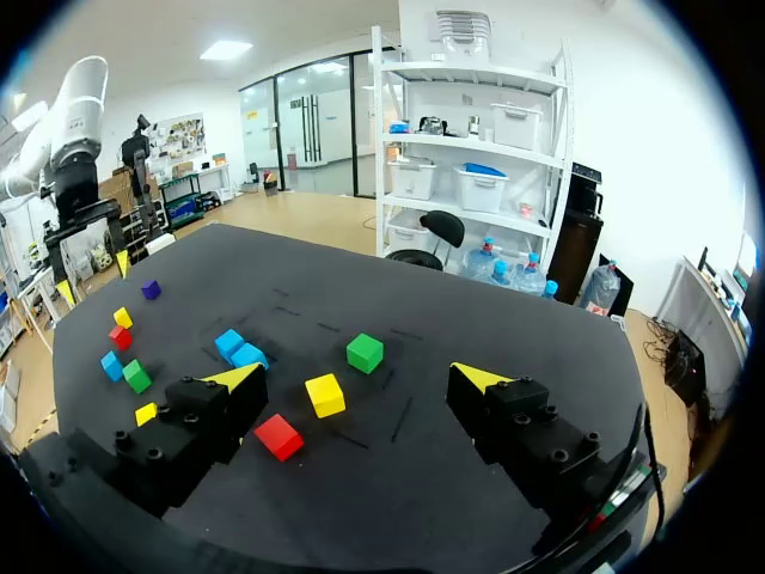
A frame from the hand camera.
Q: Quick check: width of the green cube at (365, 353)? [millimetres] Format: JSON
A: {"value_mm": 44}
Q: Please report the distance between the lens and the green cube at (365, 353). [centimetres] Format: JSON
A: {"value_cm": 26.4}
